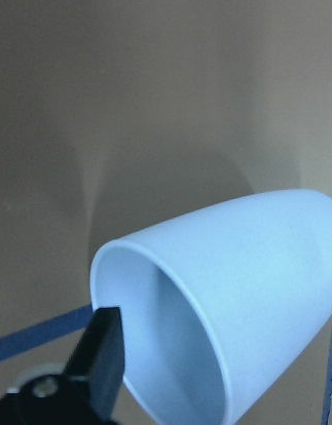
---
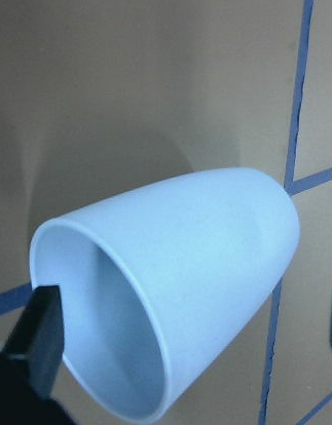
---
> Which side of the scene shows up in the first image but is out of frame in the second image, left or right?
left
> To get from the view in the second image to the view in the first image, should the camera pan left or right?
left
